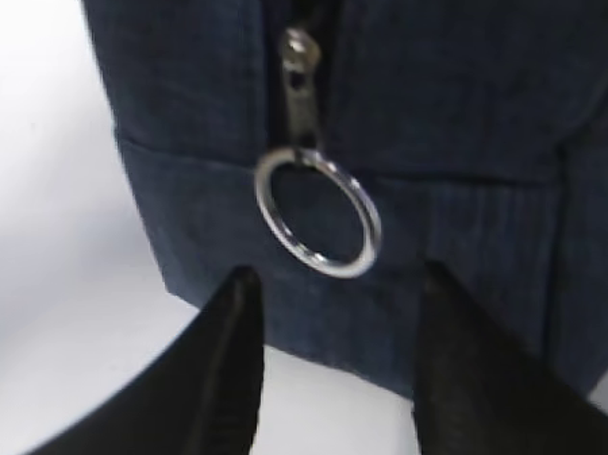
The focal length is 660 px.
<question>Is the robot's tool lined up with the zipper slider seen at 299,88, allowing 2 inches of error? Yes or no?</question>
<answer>yes</answer>
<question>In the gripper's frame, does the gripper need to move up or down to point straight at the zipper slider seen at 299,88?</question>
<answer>up</answer>
